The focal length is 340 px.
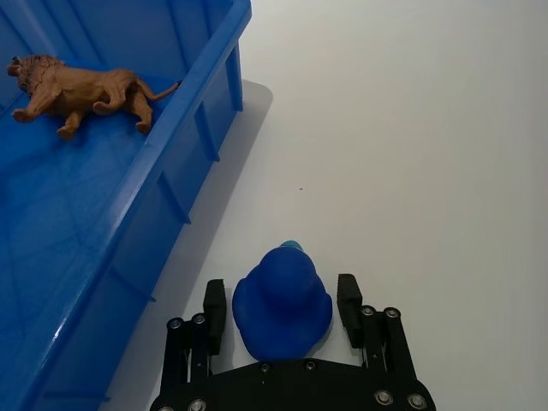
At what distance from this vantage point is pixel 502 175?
22.0 centimetres

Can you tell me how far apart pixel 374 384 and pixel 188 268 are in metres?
0.116

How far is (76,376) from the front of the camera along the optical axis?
128 millimetres

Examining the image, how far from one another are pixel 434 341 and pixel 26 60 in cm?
29.9

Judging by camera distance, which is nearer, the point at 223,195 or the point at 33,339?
the point at 33,339

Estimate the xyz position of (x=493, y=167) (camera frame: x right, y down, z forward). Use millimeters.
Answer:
(149, -26, 224)

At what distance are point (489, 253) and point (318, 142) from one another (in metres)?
0.124

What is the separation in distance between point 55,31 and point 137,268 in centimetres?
20.8

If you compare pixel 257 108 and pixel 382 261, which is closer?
pixel 382 261

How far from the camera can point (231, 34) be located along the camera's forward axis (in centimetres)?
18.1

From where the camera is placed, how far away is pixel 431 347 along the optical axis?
16.8cm

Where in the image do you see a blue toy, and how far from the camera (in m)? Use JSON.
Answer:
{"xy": [282, 304], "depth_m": 0.140}

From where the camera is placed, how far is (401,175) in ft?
0.724

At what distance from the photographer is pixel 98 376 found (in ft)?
0.476

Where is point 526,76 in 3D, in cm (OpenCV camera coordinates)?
(20.4, -10.4, 26.8)

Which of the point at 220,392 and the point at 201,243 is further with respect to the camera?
the point at 201,243

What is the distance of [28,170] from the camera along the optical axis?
21.7cm

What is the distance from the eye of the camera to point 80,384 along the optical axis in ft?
0.433
